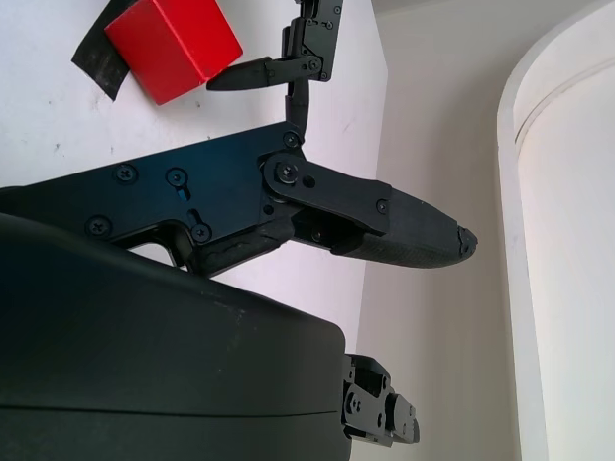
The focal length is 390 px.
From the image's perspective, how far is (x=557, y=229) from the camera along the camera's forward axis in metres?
0.617

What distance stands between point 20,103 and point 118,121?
54 millimetres

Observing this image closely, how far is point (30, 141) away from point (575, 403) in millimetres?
630

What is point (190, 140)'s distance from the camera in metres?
0.284

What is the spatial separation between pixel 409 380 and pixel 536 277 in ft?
0.826

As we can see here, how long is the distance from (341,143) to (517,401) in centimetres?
40.2

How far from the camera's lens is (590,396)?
1.625 ft

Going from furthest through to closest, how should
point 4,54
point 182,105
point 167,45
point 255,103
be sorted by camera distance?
point 255,103, point 182,105, point 167,45, point 4,54

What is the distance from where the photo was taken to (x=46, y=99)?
0.611ft

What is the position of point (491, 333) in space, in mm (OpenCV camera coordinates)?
(267, 150, 559)

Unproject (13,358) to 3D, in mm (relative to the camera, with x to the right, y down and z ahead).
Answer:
(-35, 15, 47)

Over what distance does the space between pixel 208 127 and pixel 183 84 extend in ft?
0.258

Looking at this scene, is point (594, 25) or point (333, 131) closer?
point (333, 131)

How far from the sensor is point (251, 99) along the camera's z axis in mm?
359

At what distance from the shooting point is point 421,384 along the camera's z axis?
1.841 feet

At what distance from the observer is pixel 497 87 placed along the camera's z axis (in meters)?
0.786

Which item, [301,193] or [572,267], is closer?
[301,193]

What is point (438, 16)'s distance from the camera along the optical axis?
951mm

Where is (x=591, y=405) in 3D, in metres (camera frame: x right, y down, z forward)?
(0.364, 0.225, 0.490)

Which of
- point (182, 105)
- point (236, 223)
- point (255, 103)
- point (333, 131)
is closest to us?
point (236, 223)

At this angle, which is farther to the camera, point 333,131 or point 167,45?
point 333,131

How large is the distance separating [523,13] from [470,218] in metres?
0.553

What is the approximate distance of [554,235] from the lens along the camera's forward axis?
61.3 centimetres
